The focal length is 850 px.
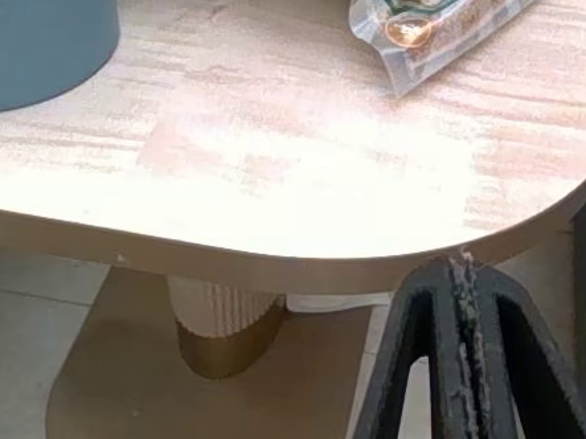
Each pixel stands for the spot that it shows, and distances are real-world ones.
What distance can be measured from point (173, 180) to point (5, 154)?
6.6 cm

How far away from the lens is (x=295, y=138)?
35.7 centimetres

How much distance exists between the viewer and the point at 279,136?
0.358m

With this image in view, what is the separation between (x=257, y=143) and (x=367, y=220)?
0.204 feet

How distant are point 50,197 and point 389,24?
0.162 metres

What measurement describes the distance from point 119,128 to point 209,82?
4.8 centimetres

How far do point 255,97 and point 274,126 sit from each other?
2.2 centimetres

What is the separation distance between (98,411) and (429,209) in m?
0.807

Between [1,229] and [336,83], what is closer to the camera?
[1,229]

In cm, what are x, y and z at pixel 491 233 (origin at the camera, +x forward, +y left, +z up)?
(31.7, -7.6, -0.6)

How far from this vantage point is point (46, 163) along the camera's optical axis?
341mm

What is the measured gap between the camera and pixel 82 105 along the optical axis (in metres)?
0.369

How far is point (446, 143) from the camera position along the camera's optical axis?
355 mm

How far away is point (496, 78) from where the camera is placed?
0.392 m

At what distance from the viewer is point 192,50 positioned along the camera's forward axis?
40.1cm

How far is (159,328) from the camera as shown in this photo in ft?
3.717

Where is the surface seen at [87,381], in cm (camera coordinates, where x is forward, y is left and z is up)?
(107.3, 25.4, -20.6)

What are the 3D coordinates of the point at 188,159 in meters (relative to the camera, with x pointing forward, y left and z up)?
(0.345, 0.040, 0.022)

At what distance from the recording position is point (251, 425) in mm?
1020
